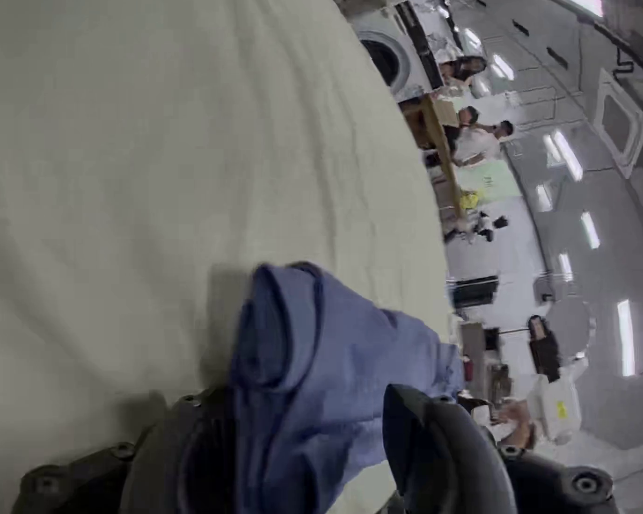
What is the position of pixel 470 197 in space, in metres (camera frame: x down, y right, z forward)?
(-0.572, 1.392, 2.226)

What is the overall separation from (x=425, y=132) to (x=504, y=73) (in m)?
5.269

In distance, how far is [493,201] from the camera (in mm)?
4499

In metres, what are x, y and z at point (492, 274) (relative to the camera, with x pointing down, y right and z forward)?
(0.322, 3.544, 4.823)

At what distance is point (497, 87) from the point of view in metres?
4.499

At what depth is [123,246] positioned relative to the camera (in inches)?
2.99

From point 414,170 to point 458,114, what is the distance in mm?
2291

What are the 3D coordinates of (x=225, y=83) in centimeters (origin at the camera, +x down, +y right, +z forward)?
(-10.1, -5.4, 12.7)

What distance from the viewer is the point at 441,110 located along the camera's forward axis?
1.863 metres

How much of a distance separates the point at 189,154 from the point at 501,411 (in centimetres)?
51.8

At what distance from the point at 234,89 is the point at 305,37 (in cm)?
19.3

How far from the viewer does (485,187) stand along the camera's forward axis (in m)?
4.686

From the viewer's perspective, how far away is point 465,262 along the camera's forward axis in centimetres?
501.9

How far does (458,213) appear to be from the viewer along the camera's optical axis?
2385 millimetres

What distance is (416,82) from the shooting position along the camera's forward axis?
125.8 cm

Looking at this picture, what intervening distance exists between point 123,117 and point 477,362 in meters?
3.918

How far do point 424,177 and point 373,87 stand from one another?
2.207 feet

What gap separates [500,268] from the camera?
15.637 feet
